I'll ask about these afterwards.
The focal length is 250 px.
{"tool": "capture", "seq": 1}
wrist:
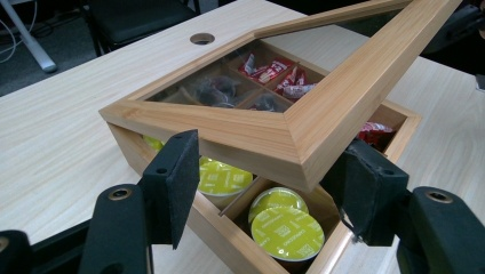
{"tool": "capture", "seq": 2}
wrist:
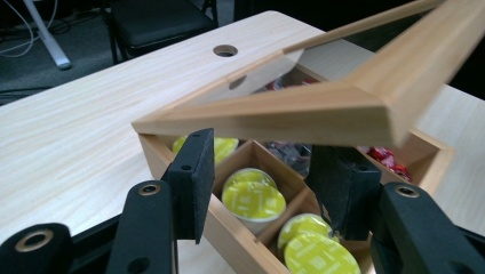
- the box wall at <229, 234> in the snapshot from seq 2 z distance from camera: 18.6 cm.
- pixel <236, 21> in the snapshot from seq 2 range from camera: 163.6 cm.
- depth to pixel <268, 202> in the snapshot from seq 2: 20.7 cm.
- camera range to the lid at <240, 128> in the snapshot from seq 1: 10.8 cm.
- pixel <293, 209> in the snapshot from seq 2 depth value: 20.7 cm.
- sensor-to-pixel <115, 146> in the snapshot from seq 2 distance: 31.9 cm.
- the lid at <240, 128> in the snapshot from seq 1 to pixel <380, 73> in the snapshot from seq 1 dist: 6.3 cm.
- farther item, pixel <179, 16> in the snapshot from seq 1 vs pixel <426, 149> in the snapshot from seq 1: Pixel <179, 16> in the snapshot from seq 1.
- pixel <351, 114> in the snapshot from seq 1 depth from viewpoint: 8.9 cm.
